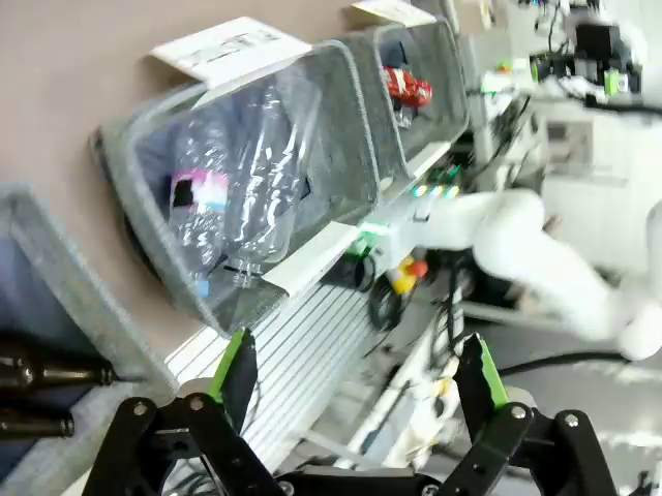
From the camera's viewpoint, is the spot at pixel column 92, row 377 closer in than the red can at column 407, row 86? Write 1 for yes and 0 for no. 1
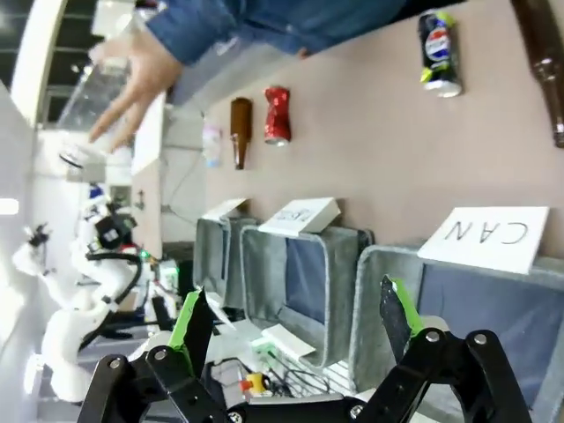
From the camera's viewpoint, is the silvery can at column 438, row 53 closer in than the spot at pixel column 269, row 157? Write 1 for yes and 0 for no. 1
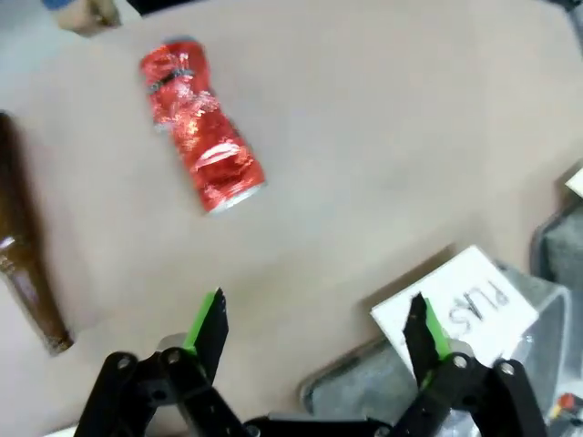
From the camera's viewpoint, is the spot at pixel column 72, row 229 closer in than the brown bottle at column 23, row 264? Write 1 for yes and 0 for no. 0
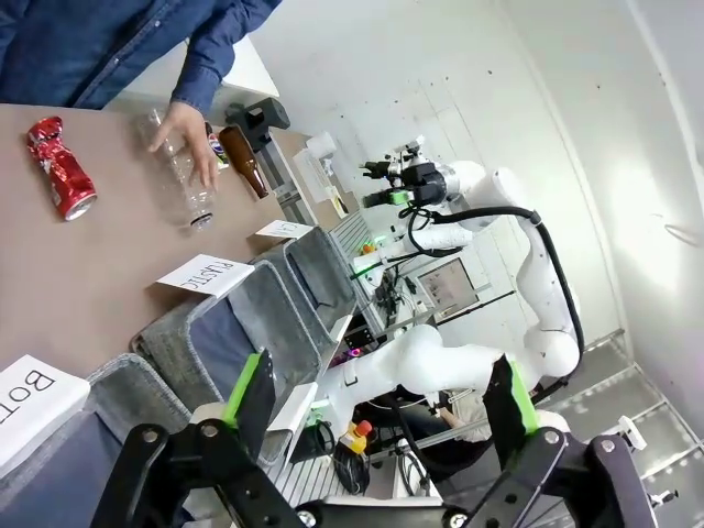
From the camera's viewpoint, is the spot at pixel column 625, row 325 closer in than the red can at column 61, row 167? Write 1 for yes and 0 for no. 0
